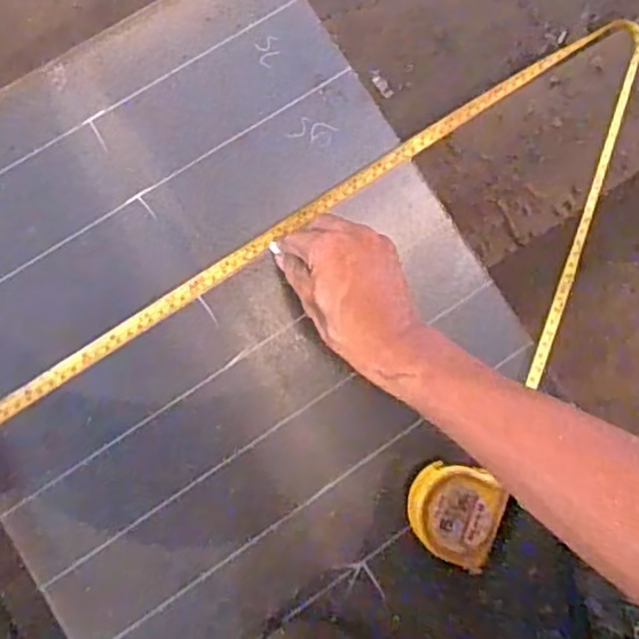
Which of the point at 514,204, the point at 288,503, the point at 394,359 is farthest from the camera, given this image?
the point at 514,204

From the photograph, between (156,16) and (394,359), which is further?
(156,16)

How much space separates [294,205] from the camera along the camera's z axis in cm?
55.1

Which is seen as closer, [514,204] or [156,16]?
[156,16]

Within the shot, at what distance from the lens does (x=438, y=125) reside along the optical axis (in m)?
0.556

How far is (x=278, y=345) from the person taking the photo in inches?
21.68

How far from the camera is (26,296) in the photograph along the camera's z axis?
0.514 m

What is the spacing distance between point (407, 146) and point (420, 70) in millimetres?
868

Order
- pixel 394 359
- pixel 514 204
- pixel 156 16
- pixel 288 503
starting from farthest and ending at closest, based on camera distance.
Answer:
pixel 514 204 → pixel 288 503 → pixel 156 16 → pixel 394 359

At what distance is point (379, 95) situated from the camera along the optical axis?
4.357 ft

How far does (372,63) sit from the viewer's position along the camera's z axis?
1322 millimetres

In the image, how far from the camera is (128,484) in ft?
1.793

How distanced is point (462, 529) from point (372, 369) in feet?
0.564

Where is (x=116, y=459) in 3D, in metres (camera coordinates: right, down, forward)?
(-0.158, 0.102, 0.542)

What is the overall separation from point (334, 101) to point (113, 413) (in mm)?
304

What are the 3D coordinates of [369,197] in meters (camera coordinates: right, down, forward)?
(0.041, -0.103, 0.550)

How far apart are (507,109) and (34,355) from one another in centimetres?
75.8

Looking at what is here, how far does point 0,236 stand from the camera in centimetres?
50.6

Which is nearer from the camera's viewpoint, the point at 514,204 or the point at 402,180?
the point at 402,180

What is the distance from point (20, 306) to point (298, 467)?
253mm

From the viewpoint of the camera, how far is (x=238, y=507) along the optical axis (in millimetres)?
569

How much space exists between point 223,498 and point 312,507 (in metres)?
0.069

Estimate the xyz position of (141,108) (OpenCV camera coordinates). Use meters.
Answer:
(-0.143, -0.172, 0.513)
